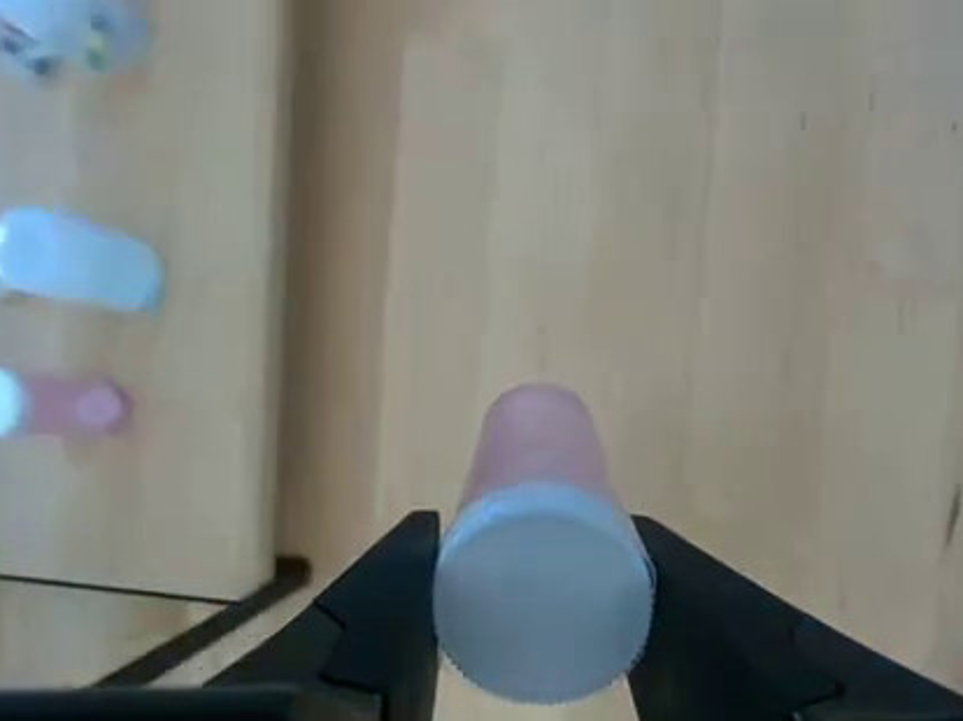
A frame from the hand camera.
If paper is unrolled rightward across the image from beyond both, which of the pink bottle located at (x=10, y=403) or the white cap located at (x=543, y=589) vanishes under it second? the white cap
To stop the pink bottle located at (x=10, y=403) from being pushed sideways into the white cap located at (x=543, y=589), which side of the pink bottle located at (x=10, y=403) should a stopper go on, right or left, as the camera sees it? right
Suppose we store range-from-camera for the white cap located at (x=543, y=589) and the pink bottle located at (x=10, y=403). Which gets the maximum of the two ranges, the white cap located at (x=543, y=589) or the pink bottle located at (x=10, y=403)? the pink bottle
